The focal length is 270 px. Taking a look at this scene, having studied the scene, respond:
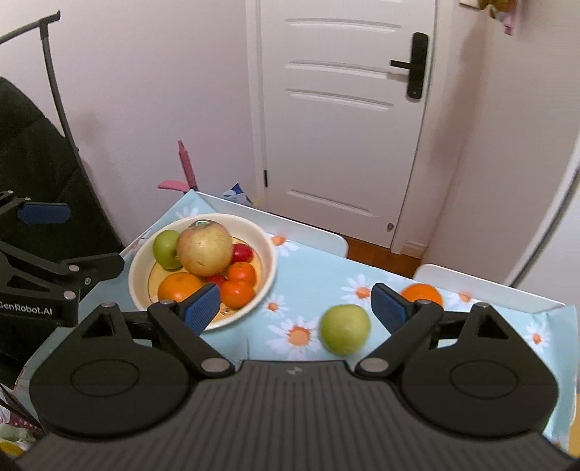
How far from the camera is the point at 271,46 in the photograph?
104.7 cm

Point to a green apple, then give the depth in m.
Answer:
(165,248), 0.326 m

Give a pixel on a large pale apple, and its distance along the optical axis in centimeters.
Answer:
(205, 248), 29.4 centimeters

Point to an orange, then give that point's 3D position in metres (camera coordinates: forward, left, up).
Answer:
(422, 292), at (0.275, -0.147, -0.080)

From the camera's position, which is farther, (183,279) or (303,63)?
(303,63)

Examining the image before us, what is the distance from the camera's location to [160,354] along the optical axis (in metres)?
0.06

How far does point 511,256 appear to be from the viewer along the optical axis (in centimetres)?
35.4

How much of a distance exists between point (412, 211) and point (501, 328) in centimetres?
129.0

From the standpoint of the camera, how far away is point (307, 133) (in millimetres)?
1249

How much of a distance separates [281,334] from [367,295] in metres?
0.12

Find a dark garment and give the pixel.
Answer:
(33, 163)

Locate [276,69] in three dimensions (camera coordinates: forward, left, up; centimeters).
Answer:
(111.1, 8.2, 71.3)

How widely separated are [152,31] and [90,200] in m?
0.57

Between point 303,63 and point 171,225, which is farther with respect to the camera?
point 303,63

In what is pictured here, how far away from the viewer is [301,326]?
0.30 m

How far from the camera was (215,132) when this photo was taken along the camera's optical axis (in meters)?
1.11

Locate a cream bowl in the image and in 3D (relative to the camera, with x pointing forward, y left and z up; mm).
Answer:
(266, 246), at (360, 36, -33)

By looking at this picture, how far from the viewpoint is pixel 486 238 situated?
506 mm

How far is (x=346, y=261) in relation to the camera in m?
0.38

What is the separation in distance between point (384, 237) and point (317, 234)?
113.8cm

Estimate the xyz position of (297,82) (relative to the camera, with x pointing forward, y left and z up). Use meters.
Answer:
(1.112, -0.015, 0.635)

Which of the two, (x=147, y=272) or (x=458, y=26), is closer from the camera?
(x=147, y=272)
